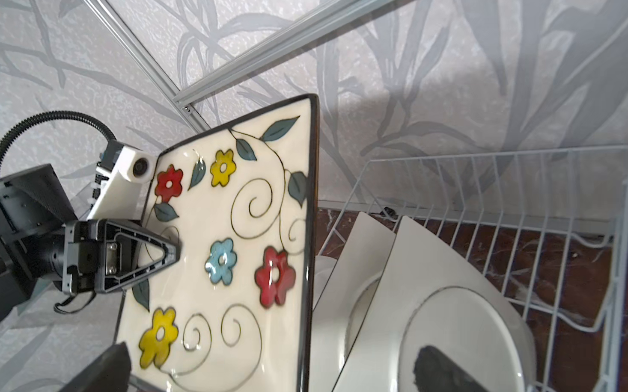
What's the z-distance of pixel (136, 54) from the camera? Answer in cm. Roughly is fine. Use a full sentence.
The range from the camera to pixel (136, 54) is 67 cm.

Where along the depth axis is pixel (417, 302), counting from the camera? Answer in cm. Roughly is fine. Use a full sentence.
Relative to the camera, pixel (417, 302) sits at a depth of 28 cm.

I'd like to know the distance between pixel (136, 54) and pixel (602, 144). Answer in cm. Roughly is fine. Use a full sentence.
The straight-line distance between pixel (136, 54) and pixel (602, 144) is 88 cm.

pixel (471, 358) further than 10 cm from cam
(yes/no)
Yes.

